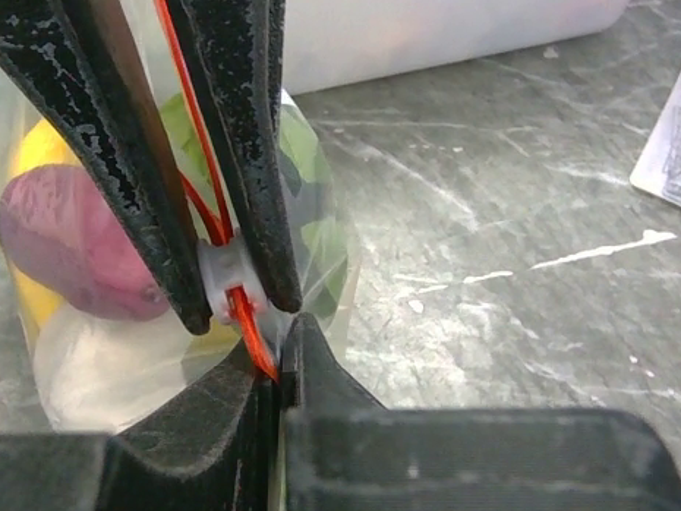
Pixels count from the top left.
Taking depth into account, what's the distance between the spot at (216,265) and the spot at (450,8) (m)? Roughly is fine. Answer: 0.37 m.
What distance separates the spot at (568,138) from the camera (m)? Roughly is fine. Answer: 0.45 m.
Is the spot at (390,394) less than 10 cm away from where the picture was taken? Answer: No.
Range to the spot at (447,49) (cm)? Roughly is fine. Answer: 46 cm.
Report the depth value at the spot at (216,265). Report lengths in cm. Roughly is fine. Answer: 10 cm.
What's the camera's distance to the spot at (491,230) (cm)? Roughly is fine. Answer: 40 cm.
